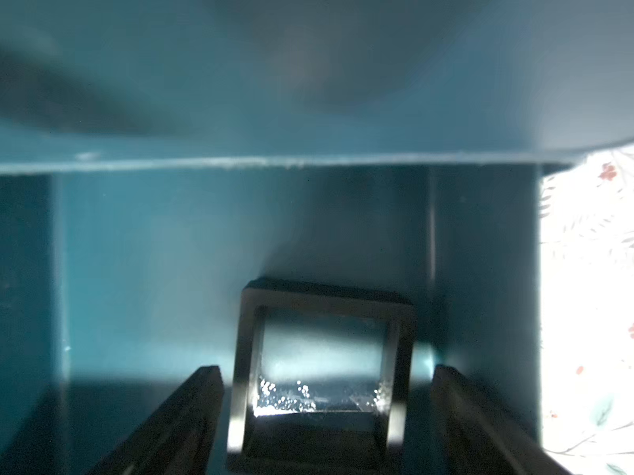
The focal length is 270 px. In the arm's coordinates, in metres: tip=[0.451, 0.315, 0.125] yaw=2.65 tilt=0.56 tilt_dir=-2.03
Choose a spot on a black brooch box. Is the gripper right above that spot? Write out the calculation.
Black brooch box: at (321, 361)
Spot straight below the gripper: (328, 355)
Error right in the picture: about -0.003 m
Error up in the picture: about -0.003 m
Picture right, in the arm's axes = (cos(yaw), sin(yaw)) = (cos(2.65), sin(2.65)) = (-0.882, 0.472)
Picture up, in the arm's axes = (-sin(yaw), cos(yaw)) = (-0.472, -0.882)
Move = error right * picture right + error up * picture up = -0.003 * (-0.882, 0.472) + (-0.003) * (-0.472, -0.882) = (0.004, 0.001) m
Target = tip + move = (0.451, 0.315) + (0.004, 0.001) = (0.455, 0.316) m
Distance to move = sqrt(0.004^2 + 0.001^2) = 0.004 m
Lined up (within 0.02 m)? 0.004 < 0.02, so yes
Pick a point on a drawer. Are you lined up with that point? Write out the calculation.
Drawer: at (155, 267)
Spot straight below the gripper: (328, 355)
Error right in the picture: about -0.081 m
Error up in the picture: about 0.037 m
Picture right, in the arm's axes = (cos(yaw), sin(yaw)) = (cos(2.65), sin(2.65)) = (-0.882, 0.472)
Picture up, in the arm's axes = (-sin(yaw), cos(yaw)) = (-0.472, -0.882)
Move = error right * picture right + error up * picture up = -0.081 * (-0.882, 0.472) + 0.037 * (-0.472, -0.882) = (0.054, -0.071) m
Target = tip + move = (0.451, 0.315) + (0.054, -0.071) = (0.505, 0.244) m
Distance to move = sqrt(0.054^2 + (-0.071)^2) = 0.089 m
Lined up (within 0.02 m)? 0.089 >= 0.02, so no
